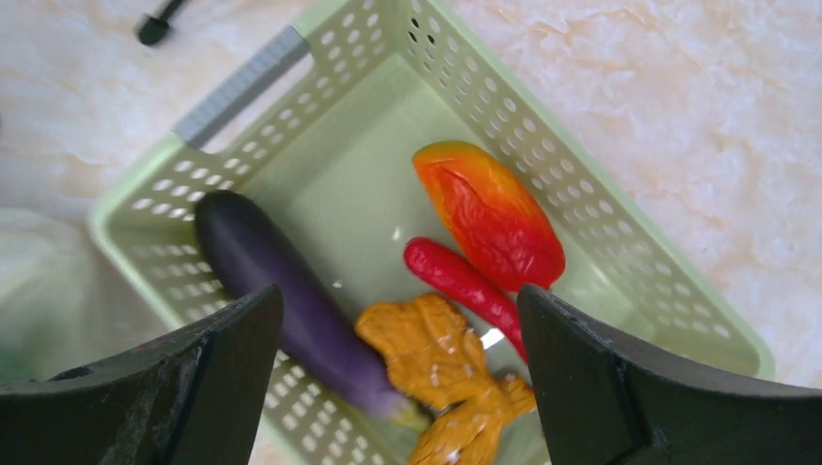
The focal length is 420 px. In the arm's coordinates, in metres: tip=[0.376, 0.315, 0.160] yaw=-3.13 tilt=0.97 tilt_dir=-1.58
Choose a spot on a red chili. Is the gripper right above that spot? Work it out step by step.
Red chili: at (437, 265)
Spot straight below the gripper: (397, 285)
Offset right in the image ≈ 0.024 m
Offset up in the image ≈ 0.014 m
Image right, in the arm's axes = (cos(yaw), sin(yaw)) = (cos(-3.13), sin(-3.13)) = (-1.000, -0.012)
Image up, in the arm's axes = (-sin(yaw), cos(yaw)) = (0.012, -1.000)
Move = offset right · image right + offset up · image up = 0.024 · (-1.000, -0.012) + 0.014 · (0.012, -1.000) = (-0.024, -0.014) m
Goal = tip + move = (0.376, 0.315) + (-0.024, -0.014) = (0.352, 0.301) m
Length of the move = √((-0.024)² + (-0.014)²) = 0.028 m
Lined up (within 0.02 m)? 0.028 ≥ 0.02, so no
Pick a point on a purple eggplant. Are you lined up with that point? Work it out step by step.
Purple eggplant: at (249, 252)
Spot straight below the gripper: (397, 285)
Offset right in the image ≈ -0.086 m
Offset up in the image ≈ 0.020 m
Image right, in the arm's axes = (cos(yaw), sin(yaw)) = (cos(-3.13), sin(-3.13)) = (-1.000, -0.012)
Image up, in the arm's axes = (-sin(yaw), cos(yaw)) = (0.012, -1.000)
Move = offset right · image right + offset up · image up = -0.086 · (-1.000, -0.012) + 0.020 · (0.012, -1.000) = (0.086, -0.019) m
Goal = tip + move = (0.376, 0.315) + (0.086, -0.019) = (0.462, 0.296) m
Length of the move = √(0.086² + (-0.019)²) = 0.088 m
Lined up (within 0.02 m)? 0.088 ≥ 0.02, so no
